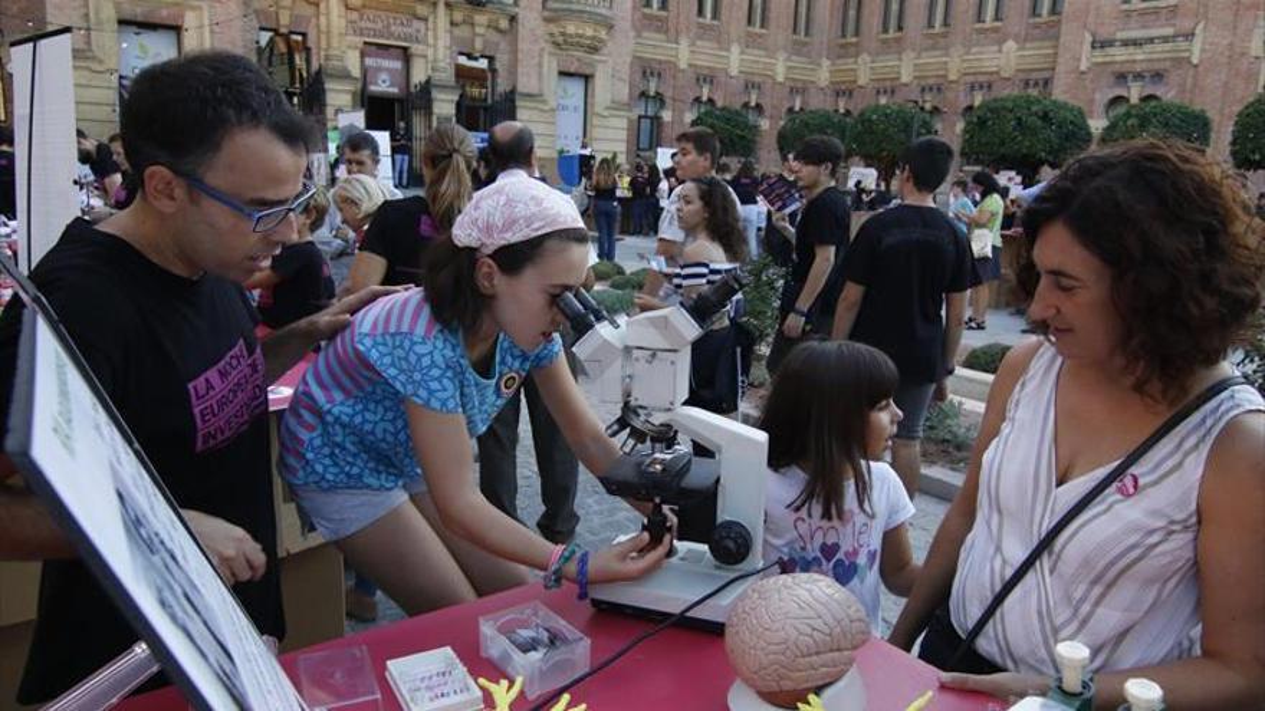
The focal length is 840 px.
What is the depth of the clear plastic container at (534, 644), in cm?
143.8
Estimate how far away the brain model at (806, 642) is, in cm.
124.9
